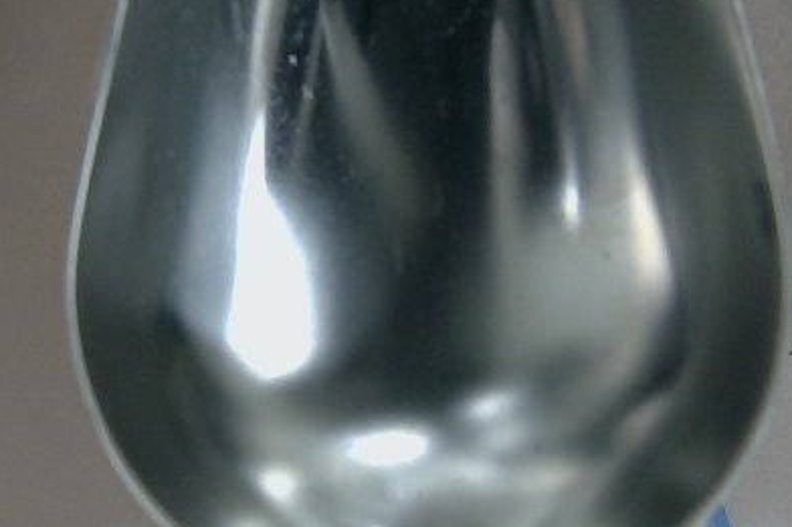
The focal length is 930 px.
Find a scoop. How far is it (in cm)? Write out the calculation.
Location: (427, 277)
Edge pixels: (79, 357), (774, 357)
Apparent size = 774 − 79 = 695 px
Real size ≈ 10.0 cm
Distance = focal length × real size ÷ apparent size = 930 × 10.0 ÷ 695 = 13.4 cm
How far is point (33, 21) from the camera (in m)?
0.315
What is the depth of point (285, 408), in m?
0.120
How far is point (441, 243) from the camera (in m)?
0.127
